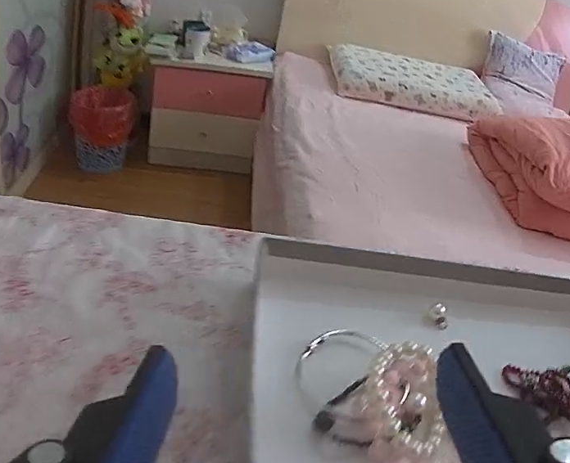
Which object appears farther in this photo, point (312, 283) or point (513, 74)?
point (513, 74)

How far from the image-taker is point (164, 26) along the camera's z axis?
2.06 metres

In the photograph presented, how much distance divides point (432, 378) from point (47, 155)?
78.08 inches

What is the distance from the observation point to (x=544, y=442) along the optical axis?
0.08 meters

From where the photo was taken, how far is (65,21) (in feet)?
6.00

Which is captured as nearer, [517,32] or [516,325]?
[516,325]

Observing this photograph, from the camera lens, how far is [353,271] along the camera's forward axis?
37.0 centimetres

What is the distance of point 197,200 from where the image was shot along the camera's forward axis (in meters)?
1.85

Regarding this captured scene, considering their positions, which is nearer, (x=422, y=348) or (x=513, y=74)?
(x=422, y=348)

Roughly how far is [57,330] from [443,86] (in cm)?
180.6

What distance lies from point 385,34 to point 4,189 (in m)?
1.65

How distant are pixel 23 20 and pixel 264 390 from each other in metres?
1.65

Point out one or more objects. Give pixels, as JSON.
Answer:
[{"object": "silver bangle", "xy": [323, 352]}]

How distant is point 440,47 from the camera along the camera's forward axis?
81.78 inches

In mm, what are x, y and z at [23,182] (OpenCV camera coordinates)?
(-980, -184, 1696)

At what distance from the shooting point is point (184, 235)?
40.4 centimetres

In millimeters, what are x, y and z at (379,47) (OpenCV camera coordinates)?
(408, -805, 2073)

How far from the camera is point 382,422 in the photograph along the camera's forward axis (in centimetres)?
25.5
